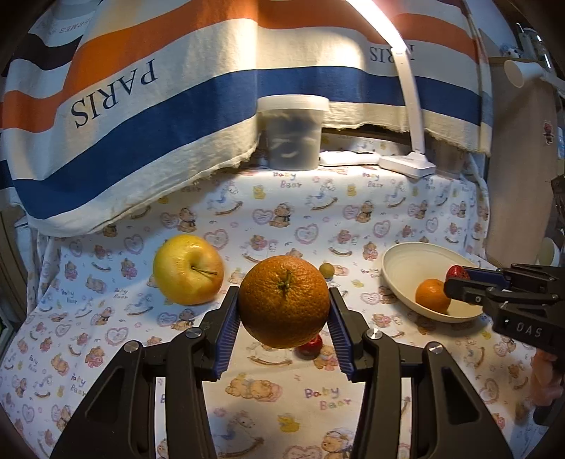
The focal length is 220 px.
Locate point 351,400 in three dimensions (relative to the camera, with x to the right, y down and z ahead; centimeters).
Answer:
(6.2, 14.4, 14.2)

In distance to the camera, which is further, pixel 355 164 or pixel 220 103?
pixel 355 164

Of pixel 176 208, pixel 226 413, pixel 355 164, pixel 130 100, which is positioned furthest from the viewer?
pixel 355 164

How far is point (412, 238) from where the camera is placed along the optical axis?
36.2cm

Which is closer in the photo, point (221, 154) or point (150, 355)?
point (150, 355)

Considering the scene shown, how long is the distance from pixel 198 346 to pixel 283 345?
4.4 centimetres

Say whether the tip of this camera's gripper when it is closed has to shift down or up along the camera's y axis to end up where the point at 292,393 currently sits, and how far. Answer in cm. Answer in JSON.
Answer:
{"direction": "down", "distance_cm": 10.4}

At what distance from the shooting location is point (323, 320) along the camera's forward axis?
98 millimetres

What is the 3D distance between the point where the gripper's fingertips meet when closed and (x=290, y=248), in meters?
0.198

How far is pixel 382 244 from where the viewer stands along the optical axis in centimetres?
35.5

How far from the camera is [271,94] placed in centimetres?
29.7

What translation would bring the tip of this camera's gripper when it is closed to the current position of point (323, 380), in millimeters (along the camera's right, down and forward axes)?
(39, 99, 34)

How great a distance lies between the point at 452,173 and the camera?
34.8 cm

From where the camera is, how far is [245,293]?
0.333ft

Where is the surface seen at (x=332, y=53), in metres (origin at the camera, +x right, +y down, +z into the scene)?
(0.083, -0.294, 0.251)

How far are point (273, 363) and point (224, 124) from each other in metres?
0.258

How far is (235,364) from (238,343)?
0.091 feet

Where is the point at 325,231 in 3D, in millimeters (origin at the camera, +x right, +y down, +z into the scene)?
(67, -6, 326)

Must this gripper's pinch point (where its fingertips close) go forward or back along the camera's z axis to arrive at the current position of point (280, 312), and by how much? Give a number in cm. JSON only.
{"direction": "back", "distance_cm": 3.9}

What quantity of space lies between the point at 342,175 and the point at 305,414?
0.292m

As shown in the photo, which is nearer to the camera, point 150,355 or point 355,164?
point 150,355

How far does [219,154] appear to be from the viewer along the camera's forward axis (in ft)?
0.758

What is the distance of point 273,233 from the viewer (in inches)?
12.35

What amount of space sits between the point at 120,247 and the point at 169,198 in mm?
120

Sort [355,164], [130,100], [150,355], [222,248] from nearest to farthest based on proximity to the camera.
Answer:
1. [150,355]
2. [130,100]
3. [222,248]
4. [355,164]

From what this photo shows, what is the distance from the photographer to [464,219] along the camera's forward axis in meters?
0.352

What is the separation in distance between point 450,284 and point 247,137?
0.895 feet
